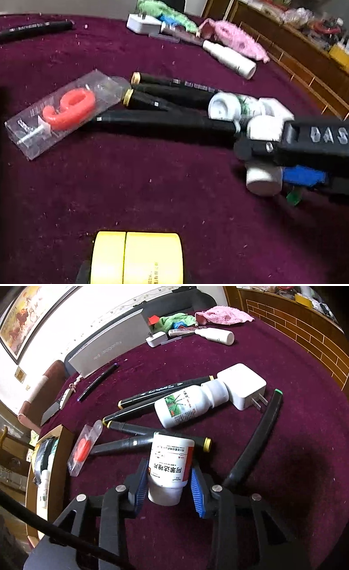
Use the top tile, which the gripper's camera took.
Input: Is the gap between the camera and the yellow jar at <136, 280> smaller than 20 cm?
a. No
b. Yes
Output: b.
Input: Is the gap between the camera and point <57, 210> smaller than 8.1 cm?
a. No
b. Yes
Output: a.
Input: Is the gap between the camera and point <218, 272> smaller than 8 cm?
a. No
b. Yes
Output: a.
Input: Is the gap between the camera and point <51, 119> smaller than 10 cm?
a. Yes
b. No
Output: b.
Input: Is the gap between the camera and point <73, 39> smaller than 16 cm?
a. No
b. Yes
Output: a.
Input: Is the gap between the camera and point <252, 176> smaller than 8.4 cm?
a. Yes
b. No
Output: b.
